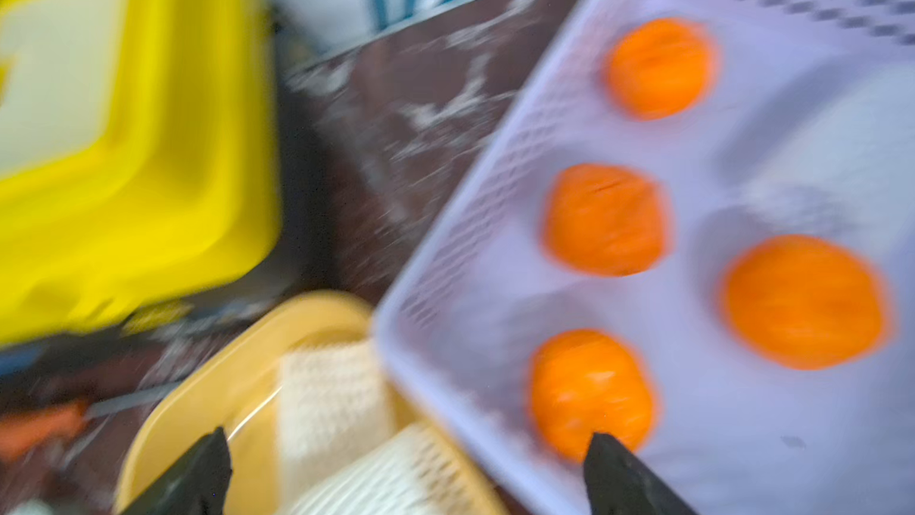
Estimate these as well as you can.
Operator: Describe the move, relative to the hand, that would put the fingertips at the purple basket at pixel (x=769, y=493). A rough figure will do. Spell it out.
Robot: one hundred eighty-two millimetres right, then one hundred thirteen millimetres down, then sixty-three millimetres forward
